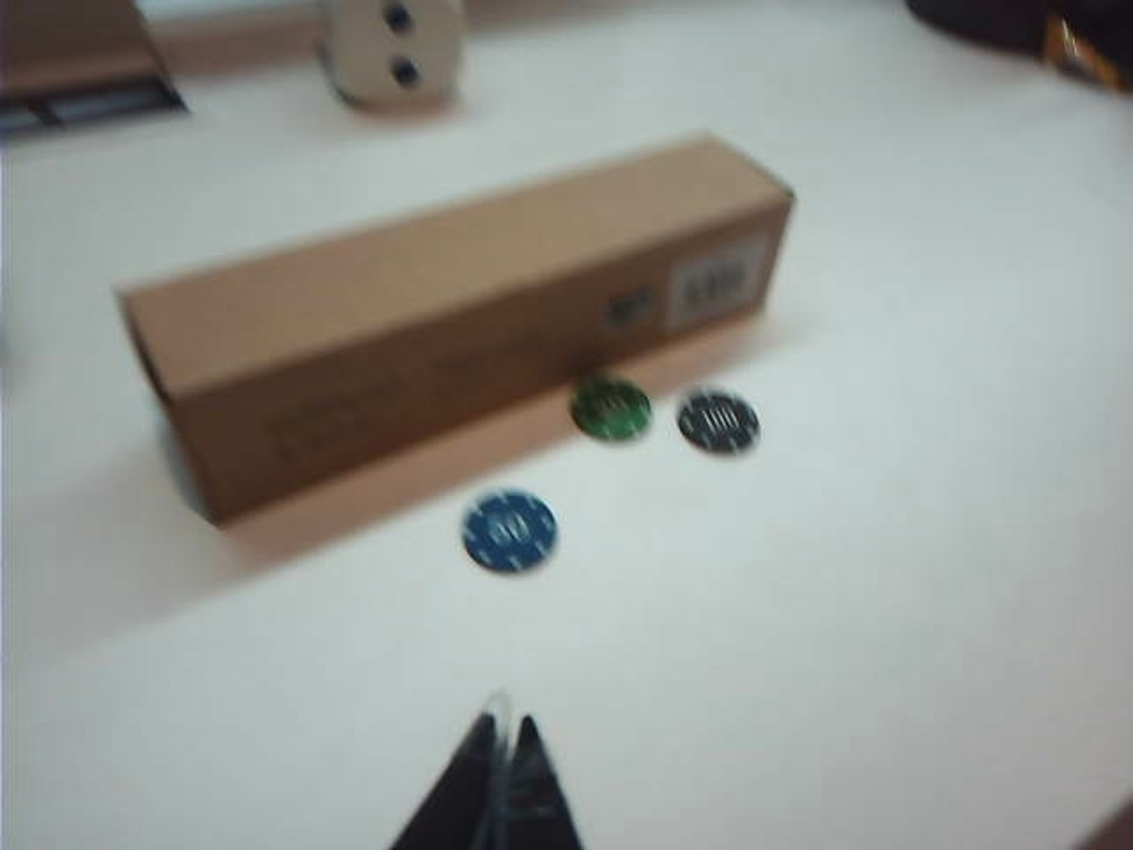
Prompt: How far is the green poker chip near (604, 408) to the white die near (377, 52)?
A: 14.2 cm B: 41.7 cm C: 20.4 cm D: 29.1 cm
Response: D

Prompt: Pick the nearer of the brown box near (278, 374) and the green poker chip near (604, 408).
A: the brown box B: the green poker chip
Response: A

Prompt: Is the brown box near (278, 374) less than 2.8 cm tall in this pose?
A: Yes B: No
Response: B

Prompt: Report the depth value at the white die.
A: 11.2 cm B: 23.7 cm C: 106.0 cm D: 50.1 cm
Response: D

